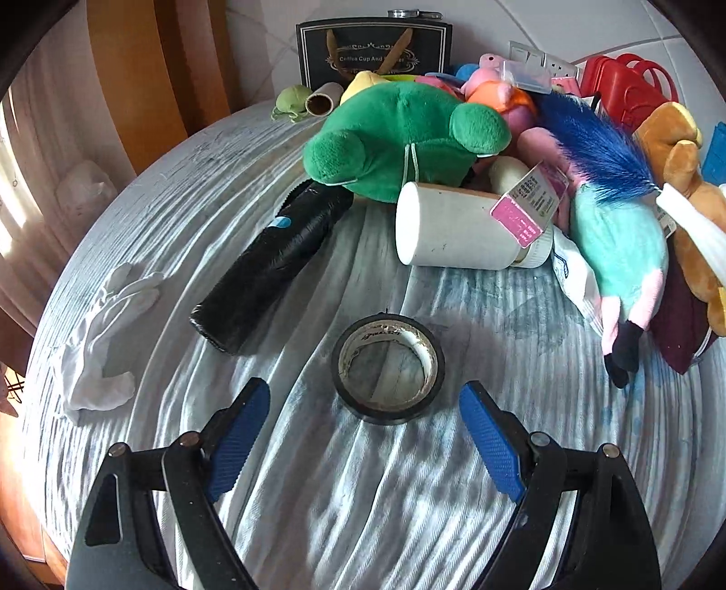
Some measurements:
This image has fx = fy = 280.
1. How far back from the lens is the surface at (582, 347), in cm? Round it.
15 centimetres
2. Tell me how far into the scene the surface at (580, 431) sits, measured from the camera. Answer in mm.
115 millimetres
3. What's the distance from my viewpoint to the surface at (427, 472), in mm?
114 millimetres
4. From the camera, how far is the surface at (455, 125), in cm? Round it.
14 centimetres
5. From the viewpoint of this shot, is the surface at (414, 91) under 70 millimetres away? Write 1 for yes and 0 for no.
0
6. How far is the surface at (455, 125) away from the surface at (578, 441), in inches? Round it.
8 inches
